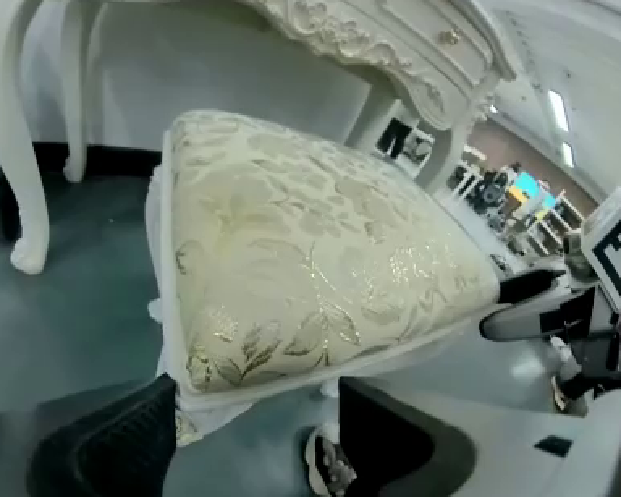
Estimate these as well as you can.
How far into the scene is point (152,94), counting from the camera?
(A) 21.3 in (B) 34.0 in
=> A
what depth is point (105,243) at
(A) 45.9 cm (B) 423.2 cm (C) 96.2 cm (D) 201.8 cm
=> A
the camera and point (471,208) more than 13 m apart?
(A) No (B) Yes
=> A
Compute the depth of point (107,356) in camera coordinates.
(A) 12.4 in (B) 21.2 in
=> A
